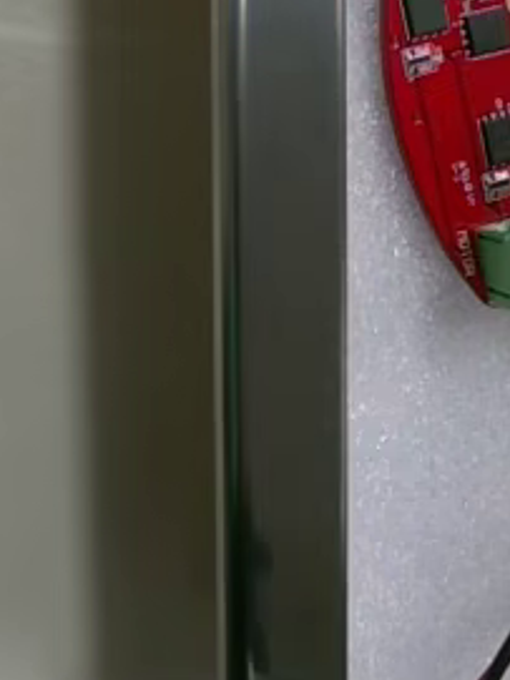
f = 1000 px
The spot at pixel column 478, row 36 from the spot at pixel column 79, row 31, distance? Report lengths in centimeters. Approximately 5.6 centimeters.
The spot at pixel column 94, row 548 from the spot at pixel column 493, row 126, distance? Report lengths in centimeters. Approximately 7.7 centimeters.
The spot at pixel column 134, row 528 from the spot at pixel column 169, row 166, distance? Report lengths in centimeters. Approximately 4.4 centimeters.
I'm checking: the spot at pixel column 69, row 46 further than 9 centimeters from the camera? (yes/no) Yes.
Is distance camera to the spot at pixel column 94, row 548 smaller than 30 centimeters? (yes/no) Yes.
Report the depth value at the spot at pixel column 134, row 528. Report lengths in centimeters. Approximately 12.4 centimeters.
